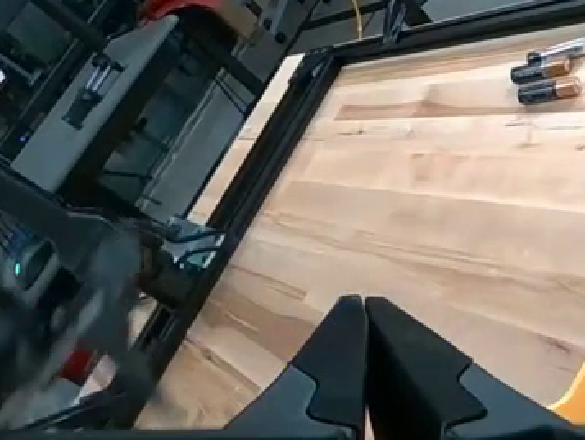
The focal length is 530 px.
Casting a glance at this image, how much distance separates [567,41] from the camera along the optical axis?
0.436 meters

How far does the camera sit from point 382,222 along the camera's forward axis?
1.650 feet

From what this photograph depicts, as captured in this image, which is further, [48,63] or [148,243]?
[48,63]

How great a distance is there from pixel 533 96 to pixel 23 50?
3.808 metres

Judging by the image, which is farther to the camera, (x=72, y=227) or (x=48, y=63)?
(x=48, y=63)

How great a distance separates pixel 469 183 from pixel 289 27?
10.631ft

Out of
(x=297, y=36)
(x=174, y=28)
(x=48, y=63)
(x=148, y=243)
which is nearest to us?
(x=148, y=243)

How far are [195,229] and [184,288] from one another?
10.0 centimetres

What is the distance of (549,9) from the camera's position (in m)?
0.473

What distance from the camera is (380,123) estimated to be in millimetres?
591

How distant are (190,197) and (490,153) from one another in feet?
9.136

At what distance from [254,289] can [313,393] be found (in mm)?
538

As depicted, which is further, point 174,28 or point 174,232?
point 174,28

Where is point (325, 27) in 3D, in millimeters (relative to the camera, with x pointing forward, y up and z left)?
(3081, 1113, -194)

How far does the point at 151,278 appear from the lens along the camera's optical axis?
0.632 metres

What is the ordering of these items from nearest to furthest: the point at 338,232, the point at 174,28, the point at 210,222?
the point at 338,232, the point at 210,222, the point at 174,28

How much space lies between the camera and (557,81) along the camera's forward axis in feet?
1.385

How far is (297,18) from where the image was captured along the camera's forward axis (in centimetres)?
341.8

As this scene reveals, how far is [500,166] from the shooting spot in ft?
1.422

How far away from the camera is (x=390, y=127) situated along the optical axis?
0.576 meters

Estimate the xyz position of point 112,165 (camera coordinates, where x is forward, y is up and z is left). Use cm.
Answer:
(385.0, 39.0, 127.4)

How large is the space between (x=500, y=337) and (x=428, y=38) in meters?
0.376

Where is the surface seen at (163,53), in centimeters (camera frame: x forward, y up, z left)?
(101.7, 31.3, 24.2)
